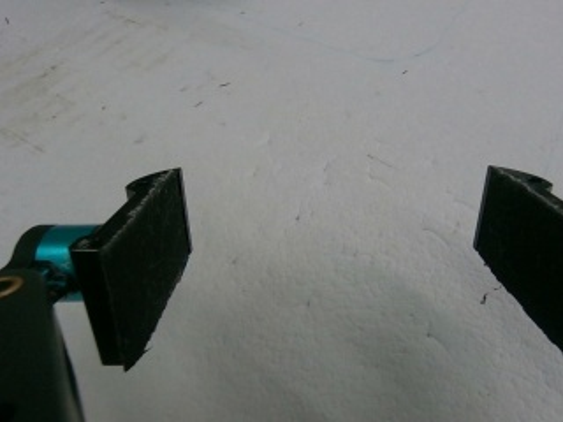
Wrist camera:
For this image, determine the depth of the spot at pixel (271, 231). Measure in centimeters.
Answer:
Roughly 13.7 cm.
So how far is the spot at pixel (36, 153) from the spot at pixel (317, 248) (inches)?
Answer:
About 5.0 in, straight-line.
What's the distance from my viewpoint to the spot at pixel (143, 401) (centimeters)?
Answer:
10.5 cm.
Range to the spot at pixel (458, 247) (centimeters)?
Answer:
It's 12.9 cm away.
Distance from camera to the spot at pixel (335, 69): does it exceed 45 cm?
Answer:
no
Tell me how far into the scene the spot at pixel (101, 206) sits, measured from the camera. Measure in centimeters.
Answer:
Its depth is about 14.7 cm.
